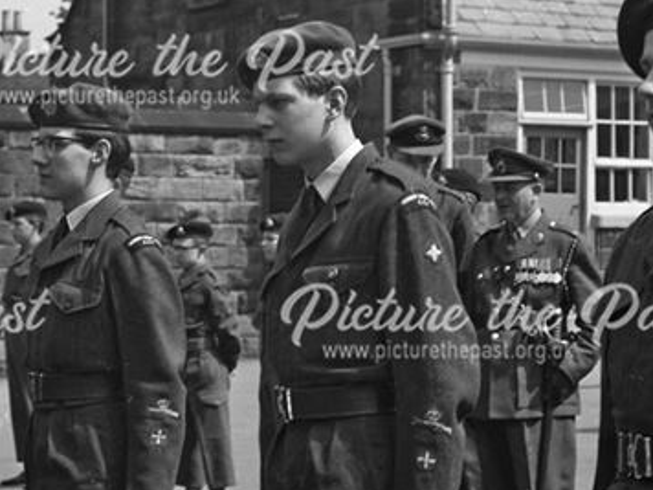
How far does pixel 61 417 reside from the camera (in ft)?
20.9

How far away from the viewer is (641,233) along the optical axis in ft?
15.1

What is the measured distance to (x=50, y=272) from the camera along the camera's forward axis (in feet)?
21.2

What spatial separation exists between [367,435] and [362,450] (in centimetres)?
4

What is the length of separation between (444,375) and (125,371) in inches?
54.1

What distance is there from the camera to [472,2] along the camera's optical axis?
2923 centimetres

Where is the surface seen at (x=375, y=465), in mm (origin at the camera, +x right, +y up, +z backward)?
(128, -580, -5367)

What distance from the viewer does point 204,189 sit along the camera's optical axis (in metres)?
25.5

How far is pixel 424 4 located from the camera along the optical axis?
29.1 meters

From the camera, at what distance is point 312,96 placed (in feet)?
18.1

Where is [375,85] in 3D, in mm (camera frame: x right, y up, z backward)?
(699, 2322, -29899)

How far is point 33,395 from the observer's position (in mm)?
6468

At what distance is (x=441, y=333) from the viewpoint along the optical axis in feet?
17.1

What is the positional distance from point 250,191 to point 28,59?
1135 cm

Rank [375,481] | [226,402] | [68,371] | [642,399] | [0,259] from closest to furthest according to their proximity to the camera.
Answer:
[642,399] → [375,481] → [68,371] → [226,402] → [0,259]

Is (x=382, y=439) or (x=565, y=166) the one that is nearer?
(x=382, y=439)

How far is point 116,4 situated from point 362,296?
3485cm

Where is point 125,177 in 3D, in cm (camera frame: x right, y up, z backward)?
(-71, 24, -714)

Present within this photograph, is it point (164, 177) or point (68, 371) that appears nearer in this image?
point (68, 371)

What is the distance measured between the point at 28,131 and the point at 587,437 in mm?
8476

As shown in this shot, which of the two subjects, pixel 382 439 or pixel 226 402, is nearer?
pixel 382 439

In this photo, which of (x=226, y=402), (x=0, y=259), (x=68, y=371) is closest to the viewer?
(x=68, y=371)

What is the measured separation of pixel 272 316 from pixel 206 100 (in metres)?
29.4
